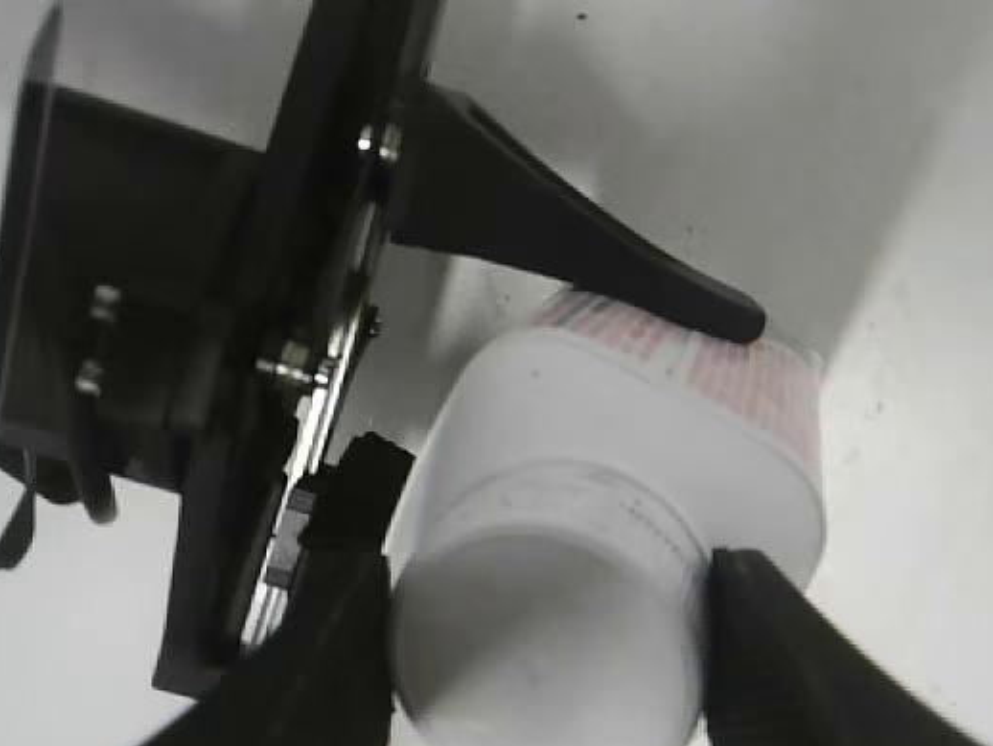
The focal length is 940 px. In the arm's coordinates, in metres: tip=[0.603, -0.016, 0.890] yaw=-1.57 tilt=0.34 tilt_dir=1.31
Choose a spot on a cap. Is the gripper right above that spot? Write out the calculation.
Cap: pixel (541, 668)
Spot straight below the gripper: (553, 622)
Offset right in the image ~ 0.004 m
Offset up in the image ~ 0.005 m, after correcting for the viewing angle (in raw pixels, the point is below the landing spot)
Image right, in the arm's axes = (cos(yaw), sin(yaw)) = (cos(-1.57), sin(-1.57)) = (0.001, -1.000)
Image up, in the arm's axes = (-sin(yaw), cos(yaw)) = (1.000, 0.001)
Move = offset right * image right + offset up * image up = 0.004 * (0.001, -1.000) + 0.005 * (1.000, 0.001) = (0.005, -0.004) m
Target = tip + move = (0.603, -0.016) + (0.005, -0.004) = (0.608, -0.020) m
Length of the move = sqrt(0.005**2 + (-0.004)**2) = 0.006 m
Lined up (within 0.02 m)? 0.006 < 0.02, so yes
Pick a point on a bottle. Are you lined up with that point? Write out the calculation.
Bottle: pixel (712, 432)
Spot straight below the gripper: (553, 622)
Offset right in the image ~ 0.017 m
Offset up in the image ~ 0.023 m
Image right, in the arm's axes = (cos(yaw), sin(yaw)) = (cos(-1.57), sin(-1.57)) = (0.001, -1.000)
Image up, in the arm's axes = (-sin(yaw), cos(yaw)) = (1.000, 0.001)
Move = offset right * image right + offset up * image up = 0.017 * (0.001, -1.000) + 0.023 * (1.000, 0.001) = (0.023, -0.017) m
Target = tip + move = (0.603, -0.016) + (0.023, -0.017) = (0.626, -0.033) m
Length of the move = sqrt(0.023**2 + (-0.017)**2) = 0.029 m
Lined up (within 0.02 m)? 0.029 >= 0.02, so no
